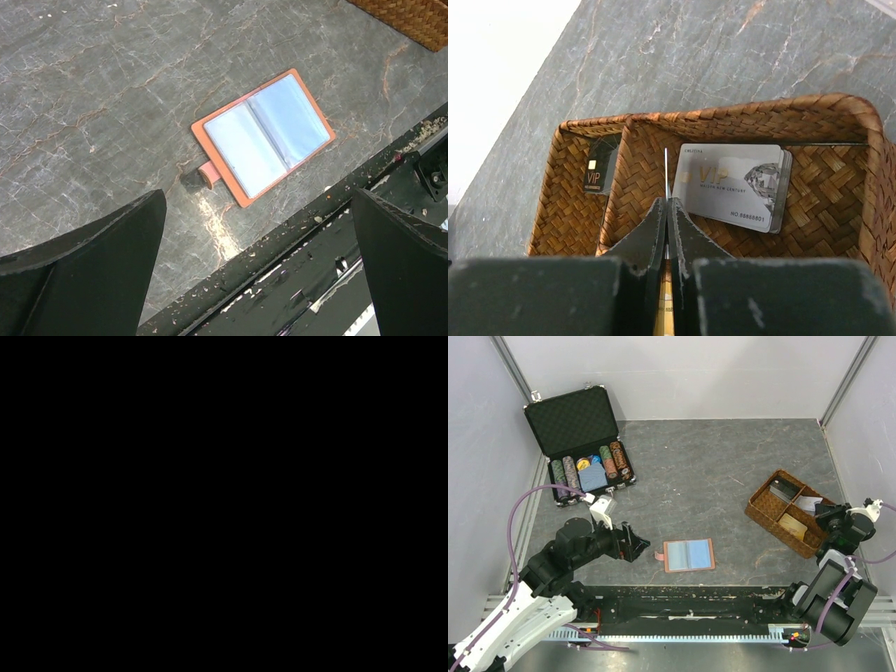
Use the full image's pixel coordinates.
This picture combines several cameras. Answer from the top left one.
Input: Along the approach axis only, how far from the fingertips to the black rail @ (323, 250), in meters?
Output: 0.078 meters
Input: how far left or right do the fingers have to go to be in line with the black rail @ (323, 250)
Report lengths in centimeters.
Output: right by 7.4 centimeters
